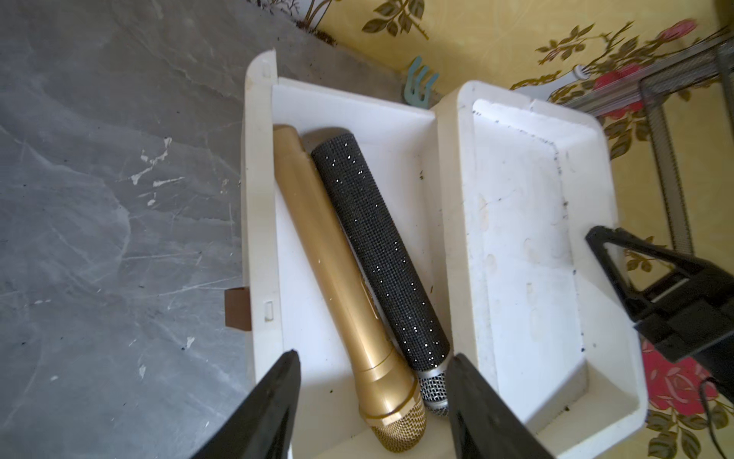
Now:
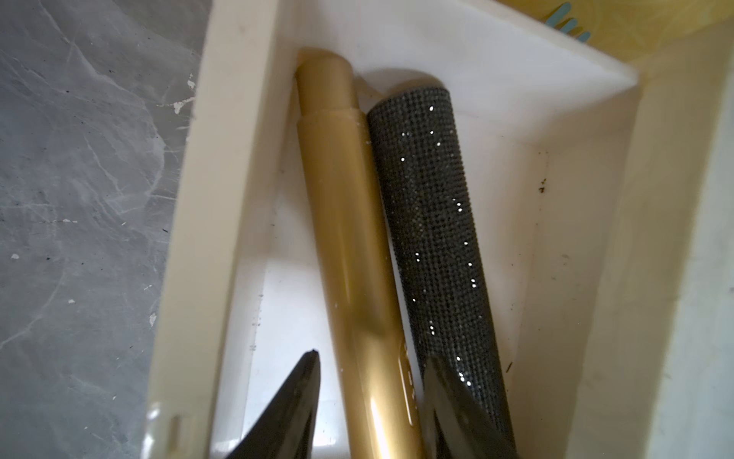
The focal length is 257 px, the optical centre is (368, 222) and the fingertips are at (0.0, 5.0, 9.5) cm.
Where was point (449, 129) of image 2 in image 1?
[358, 153]
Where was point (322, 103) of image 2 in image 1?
[286, 152]
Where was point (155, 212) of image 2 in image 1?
[128, 273]
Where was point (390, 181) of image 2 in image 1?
[332, 187]
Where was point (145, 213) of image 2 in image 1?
[119, 276]
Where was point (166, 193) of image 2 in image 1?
[137, 254]
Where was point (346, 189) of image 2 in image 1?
[310, 200]
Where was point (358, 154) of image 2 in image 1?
[311, 176]
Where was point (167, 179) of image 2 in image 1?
[135, 242]
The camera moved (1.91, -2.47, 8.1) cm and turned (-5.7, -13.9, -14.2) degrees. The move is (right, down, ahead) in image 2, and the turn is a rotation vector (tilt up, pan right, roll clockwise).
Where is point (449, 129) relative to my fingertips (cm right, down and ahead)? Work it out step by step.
Match in image 1: (358, 153)
Lens distortion: small
Corrected for the turn = (358, 153) rotated by (5.7, 13.9, 14.2) degrees = (443, 130)
Parallax in x = 443 − 449 = -6 px, too small to triangulate
Estimated depth ≈ 11.1 cm
Right of the camera ≈ 3.5 cm
Down from the camera ≈ -3.8 cm
From the fingertips = (right, down, depth) − fingertips = (3.5, -3.8, 11.1) − (0.0, 5.0, 9.5) = (3.5, -8.8, 1.6) cm
Between the fingers? no
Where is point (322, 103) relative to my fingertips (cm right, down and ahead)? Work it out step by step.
Match in image 1: (286, 152)
Lens distortion: small
Corrected for the turn = (286, 152) rotated by (5.7, 13.9, 14.2) degrees = (371, 117)
Parallax in x = 371 − 322 = 49 px
Pixels from centre = 371 − 368 = 3 px
Depth = (focal length × move right − pixels from centre × move ahead) / parallax = (257 × 1.91 − 3 × 8.1) / 49 = (490.87 − 24.3) / 49 = 466.57 / 49 = 9.5 cm
Right of the camera ≈ -1.7 cm
Down from the camera ≈ -4.1 cm
From the fingertips = (right, down, depth) − fingertips = (-1.7, -4.1, 9.5) − (0.0, 5.0, 9.5) = (-1.7, -9.1, 0.0) cm
Between the fingers? no
